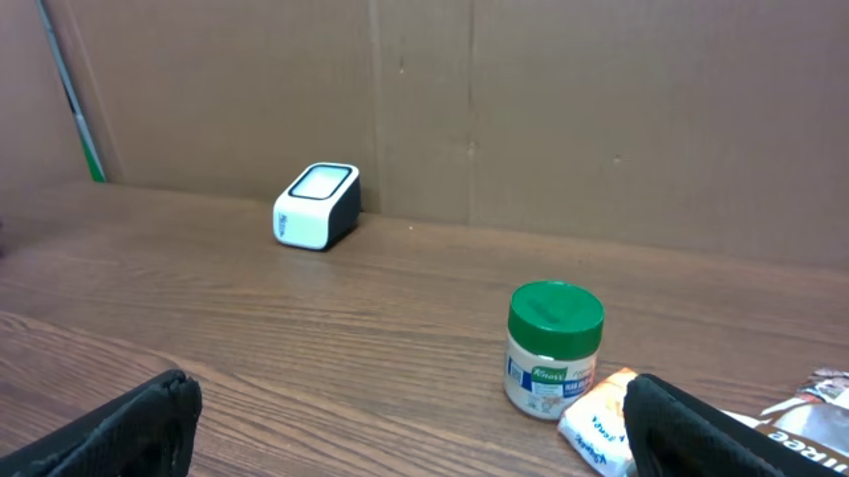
### Is the green-lidded jar located at (553,347) positioned to the left or right of the gripper in this frame?
Right

### Is the orange packet located at (604,423) positioned to the left or right of the gripper in this frame?
Right

### Distance the end effector must still advance to draw even with the green-lidded jar located at (553,347)?
16.0 cm

